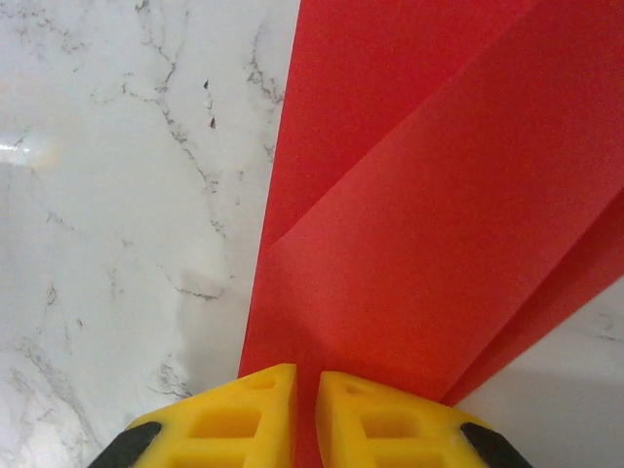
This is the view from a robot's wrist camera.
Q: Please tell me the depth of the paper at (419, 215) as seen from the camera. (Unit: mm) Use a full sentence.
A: Looking through the camera, the paper at (419, 215) is about 69 millimeters away.
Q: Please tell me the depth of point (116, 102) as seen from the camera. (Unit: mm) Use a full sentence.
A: Seen from the camera, point (116, 102) lies at a depth of 125 millimeters.
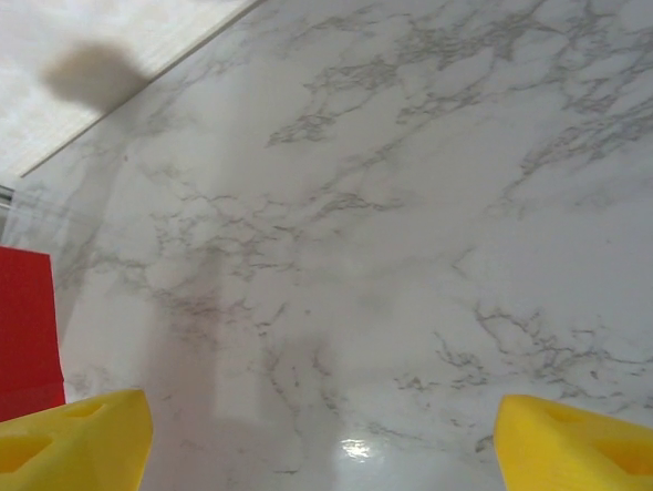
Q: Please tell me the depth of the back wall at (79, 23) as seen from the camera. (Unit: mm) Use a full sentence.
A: Looking through the camera, the back wall at (79, 23) is about 442 millimeters away.
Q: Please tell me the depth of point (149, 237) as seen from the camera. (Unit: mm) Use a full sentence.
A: Seen from the camera, point (149, 237) lies at a depth of 414 millimeters.
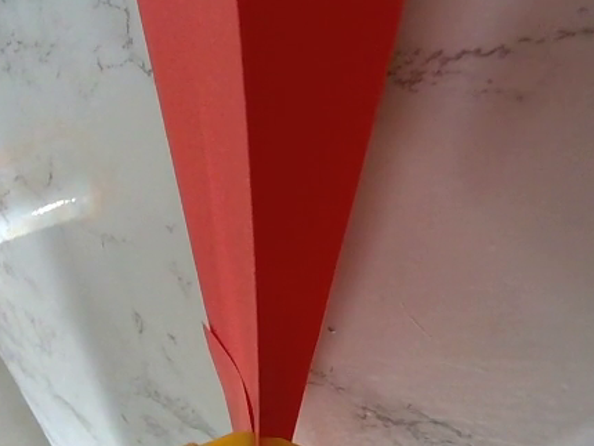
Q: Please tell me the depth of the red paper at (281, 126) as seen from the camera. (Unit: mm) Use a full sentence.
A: Looking through the camera, the red paper at (281, 126) is about 83 millimeters away.
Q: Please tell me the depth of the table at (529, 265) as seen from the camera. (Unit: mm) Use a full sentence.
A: Seen from the camera, the table at (529, 265) lies at a depth of 88 millimeters.
